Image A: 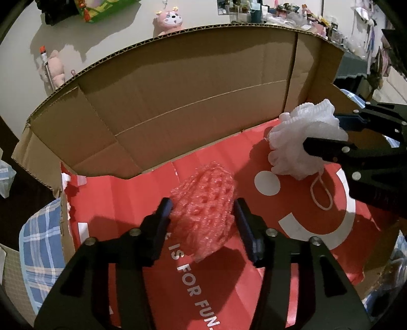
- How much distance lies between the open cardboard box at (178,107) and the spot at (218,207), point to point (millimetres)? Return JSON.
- {"estimate_mm": 93}
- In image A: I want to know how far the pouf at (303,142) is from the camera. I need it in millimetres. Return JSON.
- {"estimate_mm": 124}
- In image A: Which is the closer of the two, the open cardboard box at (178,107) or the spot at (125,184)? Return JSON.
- {"estimate": "open cardboard box at (178,107)"}
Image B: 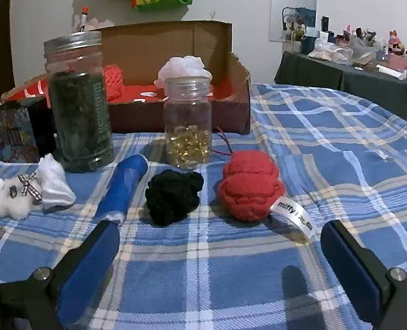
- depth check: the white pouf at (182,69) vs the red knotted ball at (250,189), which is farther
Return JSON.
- {"estimate": "white pouf"}
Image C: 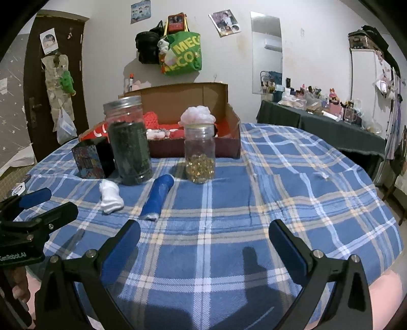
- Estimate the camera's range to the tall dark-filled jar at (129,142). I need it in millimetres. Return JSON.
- {"estimate_mm": 185}
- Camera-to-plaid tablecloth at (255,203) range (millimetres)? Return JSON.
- {"estimate_mm": 179}
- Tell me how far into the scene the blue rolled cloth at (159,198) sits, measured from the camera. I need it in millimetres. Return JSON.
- {"estimate_mm": 175}
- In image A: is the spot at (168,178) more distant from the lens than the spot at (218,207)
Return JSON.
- {"estimate": true}
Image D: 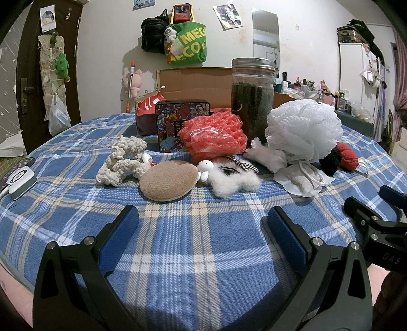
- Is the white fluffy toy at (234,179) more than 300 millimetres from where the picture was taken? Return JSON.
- {"estimate": false}
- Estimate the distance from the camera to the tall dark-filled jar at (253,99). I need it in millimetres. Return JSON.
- {"estimate_mm": 169}
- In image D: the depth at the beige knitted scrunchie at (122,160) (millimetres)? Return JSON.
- {"estimate_mm": 140}
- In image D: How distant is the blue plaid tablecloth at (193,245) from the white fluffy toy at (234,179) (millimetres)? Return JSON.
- {"estimate_mm": 69}
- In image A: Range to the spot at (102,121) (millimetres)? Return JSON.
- {"estimate_mm": 110}
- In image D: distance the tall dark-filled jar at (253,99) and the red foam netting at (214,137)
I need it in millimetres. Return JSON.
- {"estimate_mm": 77}
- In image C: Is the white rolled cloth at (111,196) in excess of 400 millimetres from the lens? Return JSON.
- {"estimate": false}
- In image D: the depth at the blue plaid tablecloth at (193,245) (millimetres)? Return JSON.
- {"estimate_mm": 88}
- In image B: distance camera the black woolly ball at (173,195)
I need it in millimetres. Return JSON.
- {"estimate_mm": 147}
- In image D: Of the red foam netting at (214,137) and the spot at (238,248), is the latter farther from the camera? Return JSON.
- {"estimate": false}
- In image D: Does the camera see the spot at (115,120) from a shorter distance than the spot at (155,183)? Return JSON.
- {"estimate": false}
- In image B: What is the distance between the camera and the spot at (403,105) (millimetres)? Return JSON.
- {"estimate_mm": 737}
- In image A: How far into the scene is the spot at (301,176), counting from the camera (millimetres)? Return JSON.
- {"estimate_mm": 146}
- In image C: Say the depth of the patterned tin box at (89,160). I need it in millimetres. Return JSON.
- {"estimate_mm": 214}
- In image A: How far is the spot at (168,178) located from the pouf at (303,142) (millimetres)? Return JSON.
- {"estimate_mm": 146}
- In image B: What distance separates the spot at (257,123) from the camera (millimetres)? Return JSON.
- {"estimate_mm": 298}
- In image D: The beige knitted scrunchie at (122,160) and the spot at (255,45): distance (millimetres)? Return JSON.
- {"estimate_mm": 1534}
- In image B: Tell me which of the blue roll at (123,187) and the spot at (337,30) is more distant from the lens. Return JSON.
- {"estimate": "spot at (337,30)"}
